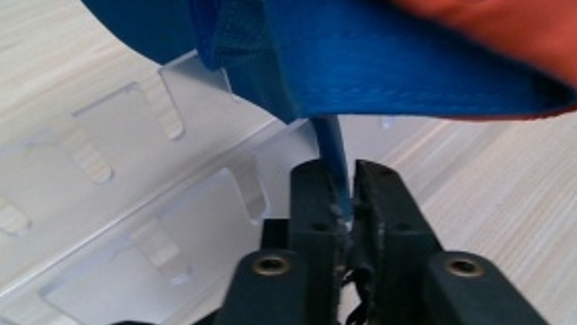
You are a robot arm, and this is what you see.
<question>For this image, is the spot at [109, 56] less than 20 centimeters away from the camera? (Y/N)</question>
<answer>N</answer>
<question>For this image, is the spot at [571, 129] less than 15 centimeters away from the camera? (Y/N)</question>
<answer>N</answer>
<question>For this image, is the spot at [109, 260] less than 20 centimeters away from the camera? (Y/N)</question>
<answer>Y</answer>
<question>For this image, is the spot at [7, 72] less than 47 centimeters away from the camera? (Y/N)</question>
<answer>Y</answer>
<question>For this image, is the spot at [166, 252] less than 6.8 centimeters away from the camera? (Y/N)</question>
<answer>N</answer>
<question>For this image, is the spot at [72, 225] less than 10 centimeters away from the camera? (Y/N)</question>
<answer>N</answer>
